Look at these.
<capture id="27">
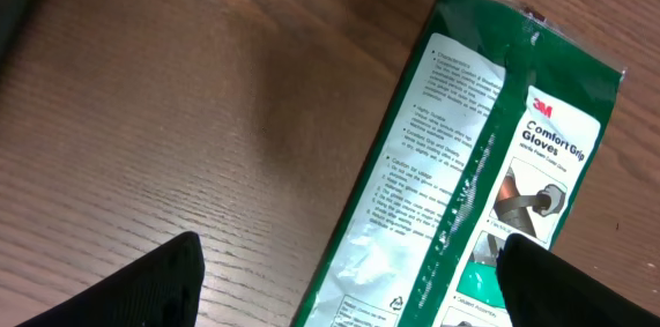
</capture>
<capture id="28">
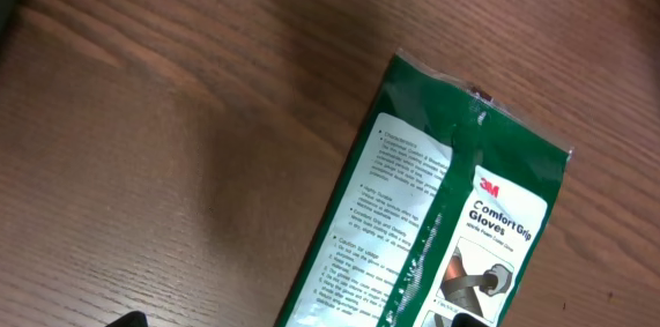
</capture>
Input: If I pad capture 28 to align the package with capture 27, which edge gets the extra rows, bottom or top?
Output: bottom
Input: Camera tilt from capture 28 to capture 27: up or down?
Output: down
